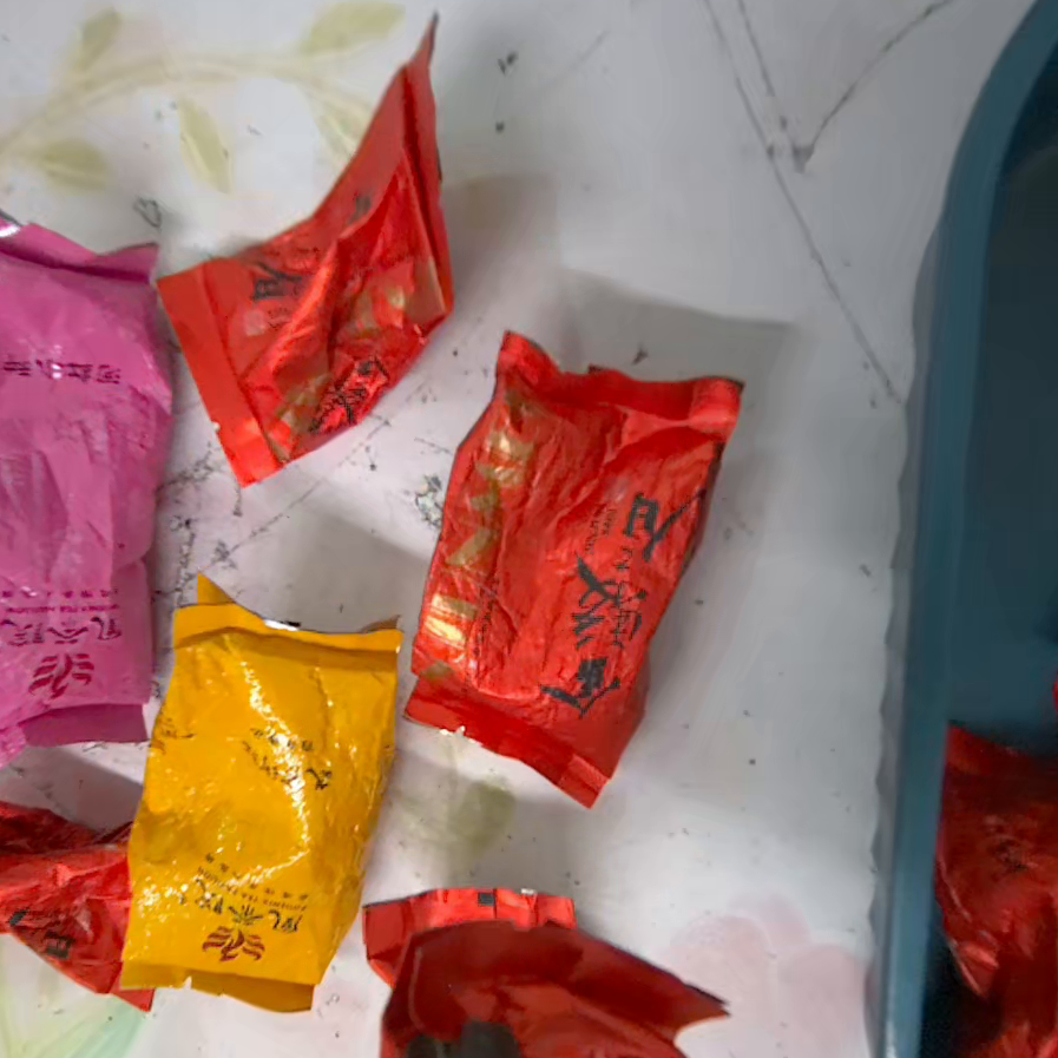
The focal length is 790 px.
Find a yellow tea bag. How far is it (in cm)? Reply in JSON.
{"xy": [269, 749], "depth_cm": 19.3}
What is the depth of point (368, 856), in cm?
22.2
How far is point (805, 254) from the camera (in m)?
0.182
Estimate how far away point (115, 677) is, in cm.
22.0
